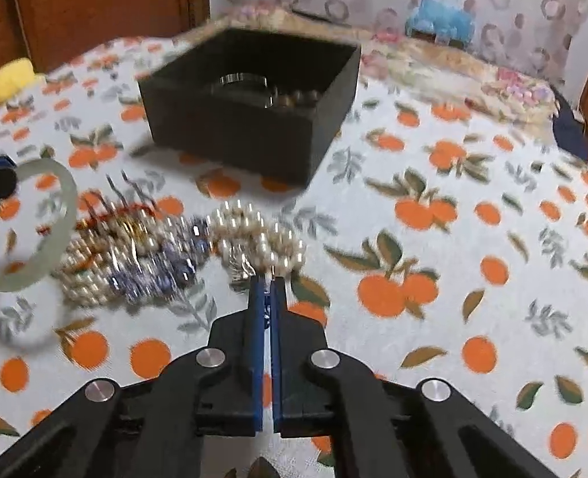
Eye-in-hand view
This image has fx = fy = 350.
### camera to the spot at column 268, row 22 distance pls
121.1 cm

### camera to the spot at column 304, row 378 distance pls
8.1 cm

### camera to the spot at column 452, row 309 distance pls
17.7 cm

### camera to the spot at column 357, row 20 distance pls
179.9 cm

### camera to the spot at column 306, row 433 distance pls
7.4 cm

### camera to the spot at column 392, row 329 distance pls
17.0 cm

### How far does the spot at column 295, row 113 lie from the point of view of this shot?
18.6 cm

